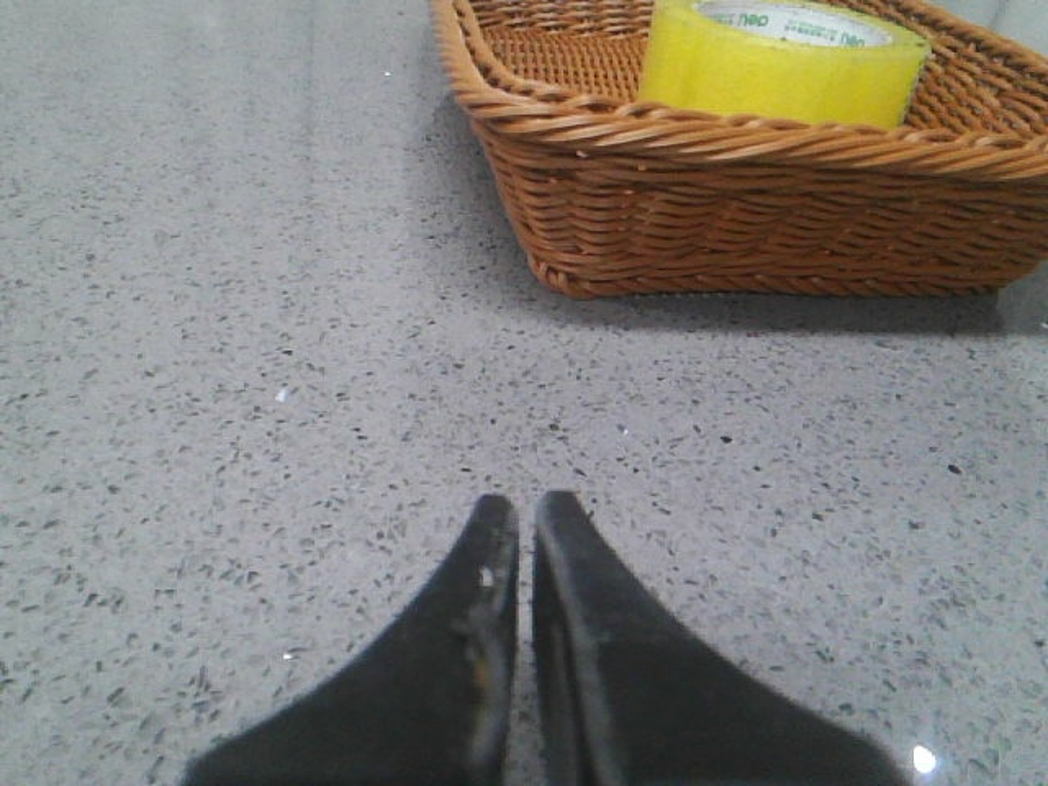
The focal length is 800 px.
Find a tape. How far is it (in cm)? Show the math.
Pixel: (776, 58)
Edges: (648, 47), (919, 72)
Apparent size = √((919 − 648)² + (72 − 47)²) = 272 px
Real size ≈ 10.1 cm
Distance from the camera = focal length × real size ÷ apparent size = 800 × 10.1 ÷ 272 = 29.7 cm
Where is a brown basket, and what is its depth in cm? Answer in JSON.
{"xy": [631, 197], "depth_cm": 21.5}
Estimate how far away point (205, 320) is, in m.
0.221
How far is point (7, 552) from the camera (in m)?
0.154
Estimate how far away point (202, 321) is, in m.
0.221
